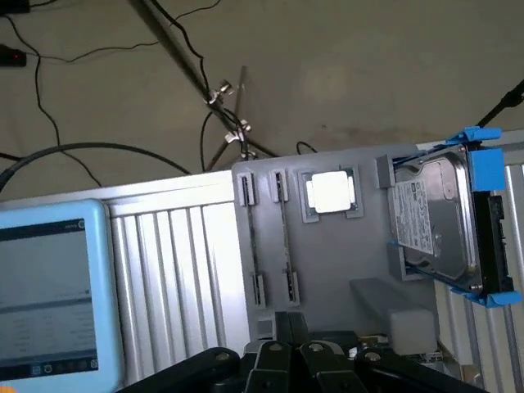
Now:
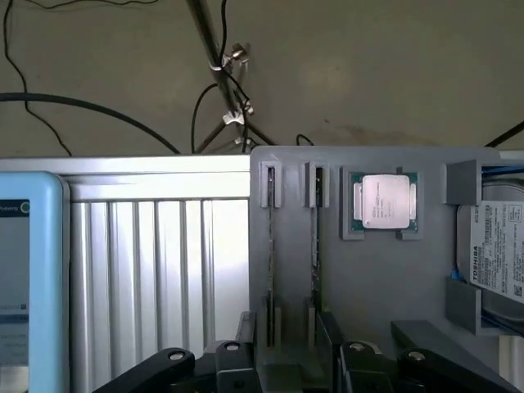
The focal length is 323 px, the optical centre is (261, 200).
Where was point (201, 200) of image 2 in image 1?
[201, 206]
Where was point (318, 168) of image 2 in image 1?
[277, 173]
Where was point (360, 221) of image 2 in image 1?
[314, 208]
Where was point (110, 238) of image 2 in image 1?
[139, 241]
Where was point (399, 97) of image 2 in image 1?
[389, 94]
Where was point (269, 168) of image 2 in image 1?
[242, 177]
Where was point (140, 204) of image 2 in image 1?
[158, 214]
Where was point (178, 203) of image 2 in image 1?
[184, 210]
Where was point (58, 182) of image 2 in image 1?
[101, 204]
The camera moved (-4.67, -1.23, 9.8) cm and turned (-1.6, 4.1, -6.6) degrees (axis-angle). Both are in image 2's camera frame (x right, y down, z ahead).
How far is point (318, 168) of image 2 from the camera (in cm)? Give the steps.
In image 1: (277, 173)
Lens distortion: small
With the camera's turn undone = (277, 173) rotated by (1.6, -4.1, 6.6) degrees = (257, 165)
Disparity in x = 257 - 318 = -61 px
Pixels from centre = 257 - 261 = -4 px
Depth = (focal length * move right - pixels from centre * move ahead) / disparity = (323 * (-4.67) - (-4) * 9.8) / (-61) = (-1508.41 - (-39.2)) / (-61) = -1469.21 / (-61) = 24.1 cm
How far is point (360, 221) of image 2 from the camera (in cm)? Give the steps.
In image 1: (314, 208)
Lens distortion: small
With the camera's turn undone = (314, 208) rotated by (1.6, -4.1, 6.6) degrees = (290, 204)
Disparity in x = 290 - 360 = -70 px
Pixels from centre = 290 - 261 = 29 px
Depth = (focal length * move right - pixels from centre * move ahead) / disparity = (323 * (-4.67) - 29 * 9.8) / (-70) = (-1508.41 - 284.2) / (-70) = -1792.61 / (-70) = 25.6 cm
